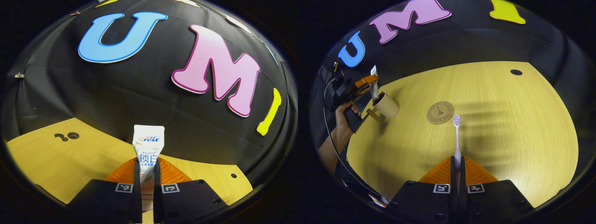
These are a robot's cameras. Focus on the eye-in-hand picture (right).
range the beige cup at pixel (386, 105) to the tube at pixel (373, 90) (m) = 0.086
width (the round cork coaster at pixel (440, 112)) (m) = 0.094
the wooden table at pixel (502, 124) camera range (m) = 0.233
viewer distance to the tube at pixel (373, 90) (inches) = 10.6
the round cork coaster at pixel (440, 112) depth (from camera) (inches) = 12.4
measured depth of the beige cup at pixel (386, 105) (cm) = 31.3
